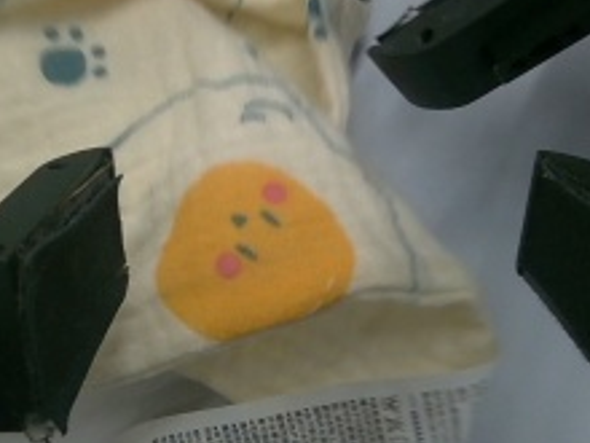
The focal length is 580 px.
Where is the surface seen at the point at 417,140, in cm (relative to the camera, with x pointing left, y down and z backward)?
(-3.9, -2.6, -18.5)

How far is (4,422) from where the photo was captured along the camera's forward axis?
7.3 centimetres

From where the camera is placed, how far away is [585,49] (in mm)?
218

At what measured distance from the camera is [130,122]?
126 mm

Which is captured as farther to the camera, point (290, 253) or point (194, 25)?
point (194, 25)

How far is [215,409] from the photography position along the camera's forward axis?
0.451ft

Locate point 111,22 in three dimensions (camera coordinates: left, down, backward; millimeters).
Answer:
(43, -46, -133)

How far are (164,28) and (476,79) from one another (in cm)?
7.2

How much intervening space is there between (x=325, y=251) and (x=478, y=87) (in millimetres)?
45

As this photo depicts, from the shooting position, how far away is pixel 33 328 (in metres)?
0.070

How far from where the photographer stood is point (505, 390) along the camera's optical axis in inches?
6.24

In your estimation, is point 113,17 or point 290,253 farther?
point 113,17

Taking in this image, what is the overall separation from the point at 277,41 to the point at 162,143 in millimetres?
53

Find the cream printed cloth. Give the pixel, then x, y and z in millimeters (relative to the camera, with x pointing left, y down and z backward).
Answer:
(49,108), at (54, -25, -127)

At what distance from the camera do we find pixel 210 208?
0.367ft

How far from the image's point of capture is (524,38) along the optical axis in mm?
109

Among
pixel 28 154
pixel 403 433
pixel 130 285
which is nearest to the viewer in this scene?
pixel 130 285

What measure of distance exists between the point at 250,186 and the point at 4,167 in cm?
5.4
